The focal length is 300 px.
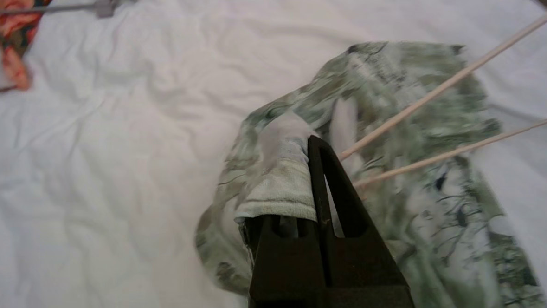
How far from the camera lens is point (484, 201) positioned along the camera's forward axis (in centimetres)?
32.9

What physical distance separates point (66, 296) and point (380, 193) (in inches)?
14.61

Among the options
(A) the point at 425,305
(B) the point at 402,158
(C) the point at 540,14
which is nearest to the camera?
(A) the point at 425,305

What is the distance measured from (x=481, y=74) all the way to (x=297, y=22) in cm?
27.1

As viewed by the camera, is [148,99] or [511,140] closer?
[511,140]

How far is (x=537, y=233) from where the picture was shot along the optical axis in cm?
31.9

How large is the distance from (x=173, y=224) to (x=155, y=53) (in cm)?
28.1

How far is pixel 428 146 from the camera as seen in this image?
1.152 feet

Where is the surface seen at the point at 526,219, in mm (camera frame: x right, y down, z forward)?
(281, 73, 327)

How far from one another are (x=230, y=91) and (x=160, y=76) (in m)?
0.117

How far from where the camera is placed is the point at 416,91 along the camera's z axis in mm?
380

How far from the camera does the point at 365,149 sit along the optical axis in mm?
365

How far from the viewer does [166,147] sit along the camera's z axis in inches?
16.16

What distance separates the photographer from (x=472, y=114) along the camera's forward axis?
1.201 feet

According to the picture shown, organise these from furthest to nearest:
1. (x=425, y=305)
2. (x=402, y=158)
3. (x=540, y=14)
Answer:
(x=540, y=14), (x=402, y=158), (x=425, y=305)

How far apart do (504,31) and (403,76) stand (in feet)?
0.597

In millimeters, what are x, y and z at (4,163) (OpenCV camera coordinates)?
(-371, 13, 421)

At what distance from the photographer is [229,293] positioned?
12.88 inches

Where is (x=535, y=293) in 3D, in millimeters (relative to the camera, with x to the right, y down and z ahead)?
(249, 133, 279)

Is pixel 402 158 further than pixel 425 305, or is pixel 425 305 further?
pixel 402 158

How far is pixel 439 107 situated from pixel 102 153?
1.463 feet

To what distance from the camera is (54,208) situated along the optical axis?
387 millimetres

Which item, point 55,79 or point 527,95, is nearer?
point 527,95
